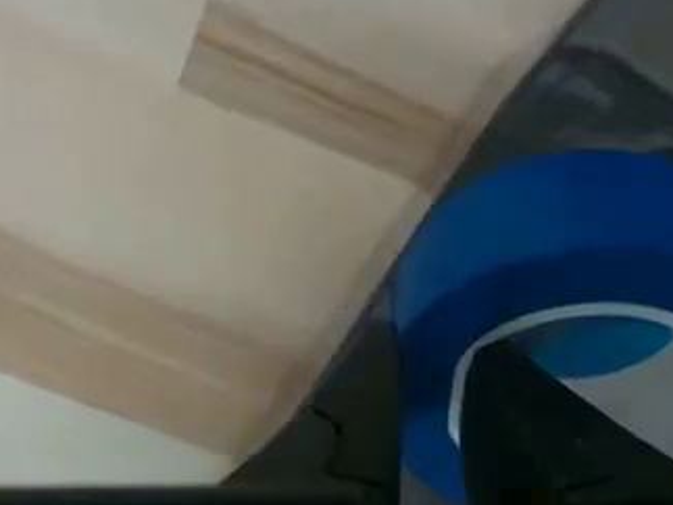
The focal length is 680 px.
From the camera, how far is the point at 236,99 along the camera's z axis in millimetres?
173

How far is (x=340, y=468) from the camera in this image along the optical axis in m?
0.06

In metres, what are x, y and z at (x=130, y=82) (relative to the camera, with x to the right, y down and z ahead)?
(-0.052, -0.043, 0.173)

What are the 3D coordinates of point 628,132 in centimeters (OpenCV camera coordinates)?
(7.4, -3.0, 16.8)

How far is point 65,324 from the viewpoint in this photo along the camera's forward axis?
0.627 ft

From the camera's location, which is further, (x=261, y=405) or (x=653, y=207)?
(x=261, y=405)

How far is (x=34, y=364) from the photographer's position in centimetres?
19.4

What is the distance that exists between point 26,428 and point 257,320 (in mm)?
76

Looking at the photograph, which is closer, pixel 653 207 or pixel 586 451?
pixel 586 451

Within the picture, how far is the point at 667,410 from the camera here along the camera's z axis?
0.10m

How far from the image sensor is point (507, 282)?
0.10 metres

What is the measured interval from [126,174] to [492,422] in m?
0.13

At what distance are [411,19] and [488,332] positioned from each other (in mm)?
97

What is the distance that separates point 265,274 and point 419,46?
0.233 feet

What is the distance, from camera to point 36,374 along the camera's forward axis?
0.20 metres

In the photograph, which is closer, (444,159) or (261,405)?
(444,159)

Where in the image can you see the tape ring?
(428, 345)

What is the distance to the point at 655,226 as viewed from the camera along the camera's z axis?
93 mm
